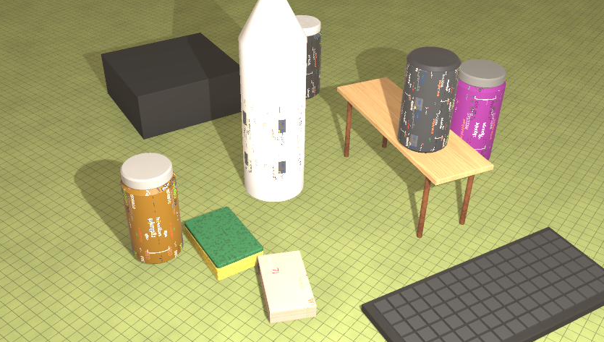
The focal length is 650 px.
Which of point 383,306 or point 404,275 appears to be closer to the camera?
point 383,306

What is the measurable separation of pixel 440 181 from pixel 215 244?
0.289 m

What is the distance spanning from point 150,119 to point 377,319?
0.519 meters

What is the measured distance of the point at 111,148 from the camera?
103.7 cm

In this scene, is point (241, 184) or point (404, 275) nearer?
point (404, 275)

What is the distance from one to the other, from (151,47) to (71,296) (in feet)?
1.771

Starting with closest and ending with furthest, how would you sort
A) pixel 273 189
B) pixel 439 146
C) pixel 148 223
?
pixel 148 223
pixel 439 146
pixel 273 189

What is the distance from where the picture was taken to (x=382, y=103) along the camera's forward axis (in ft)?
3.094

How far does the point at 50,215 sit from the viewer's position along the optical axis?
2.946 ft

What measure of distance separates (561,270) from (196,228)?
0.461 meters

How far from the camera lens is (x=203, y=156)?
1023 mm

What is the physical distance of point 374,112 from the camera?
3.019 feet

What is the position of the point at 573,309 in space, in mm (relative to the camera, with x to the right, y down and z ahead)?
(315, 161, 751)

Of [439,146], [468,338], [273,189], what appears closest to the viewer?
[468,338]

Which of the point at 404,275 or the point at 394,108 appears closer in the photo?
the point at 404,275

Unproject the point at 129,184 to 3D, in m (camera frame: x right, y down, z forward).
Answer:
(-0.200, 0.015, 0.751)

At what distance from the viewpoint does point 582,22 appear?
150.2 cm

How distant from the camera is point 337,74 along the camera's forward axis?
4.152ft

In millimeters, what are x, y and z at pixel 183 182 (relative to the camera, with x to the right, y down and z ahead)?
(-176, 17, 965)

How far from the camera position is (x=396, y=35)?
142.6 centimetres

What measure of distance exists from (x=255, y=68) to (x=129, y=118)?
37.0 centimetres

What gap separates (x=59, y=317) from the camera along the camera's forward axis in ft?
2.452

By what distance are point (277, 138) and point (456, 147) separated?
237mm
